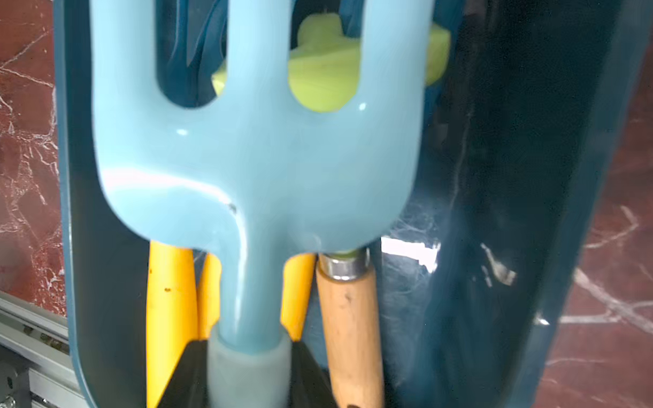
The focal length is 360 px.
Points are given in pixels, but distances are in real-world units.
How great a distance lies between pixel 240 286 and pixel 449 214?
0.114 metres

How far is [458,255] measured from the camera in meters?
0.166

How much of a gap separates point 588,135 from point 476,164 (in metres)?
0.063

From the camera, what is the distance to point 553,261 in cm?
10.1

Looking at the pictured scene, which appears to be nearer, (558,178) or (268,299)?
(268,299)

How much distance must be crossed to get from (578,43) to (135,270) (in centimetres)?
18.3

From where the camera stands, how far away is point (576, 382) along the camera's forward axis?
18.3cm

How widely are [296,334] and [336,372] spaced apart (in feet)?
0.071

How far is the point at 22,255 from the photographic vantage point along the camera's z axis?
242 mm

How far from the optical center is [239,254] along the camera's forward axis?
0.070 meters

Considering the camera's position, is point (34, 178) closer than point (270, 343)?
No

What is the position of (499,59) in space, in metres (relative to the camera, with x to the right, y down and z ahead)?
(0.059, -0.049, 0.140)

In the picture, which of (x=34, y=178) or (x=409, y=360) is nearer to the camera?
(x=409, y=360)

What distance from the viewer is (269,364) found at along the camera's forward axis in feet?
0.251

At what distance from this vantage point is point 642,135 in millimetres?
151

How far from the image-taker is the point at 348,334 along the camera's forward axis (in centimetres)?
16.0

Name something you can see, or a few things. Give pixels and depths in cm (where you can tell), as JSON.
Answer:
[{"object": "glossy pale blue three-pronged rake", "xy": [256, 160]}, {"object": "yellow-handled rakes", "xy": [170, 309], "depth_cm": 15.1}]

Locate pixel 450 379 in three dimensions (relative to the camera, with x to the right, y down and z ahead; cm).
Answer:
(4.4, 6.1, 16.3)
